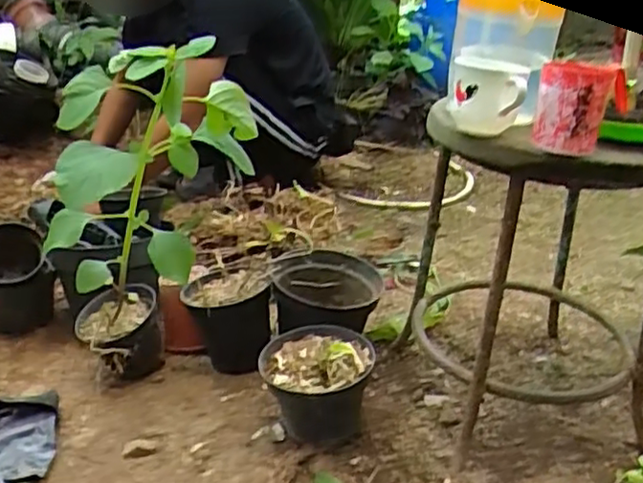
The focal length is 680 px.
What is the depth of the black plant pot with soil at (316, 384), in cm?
90.4
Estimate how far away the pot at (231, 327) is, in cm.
105.8
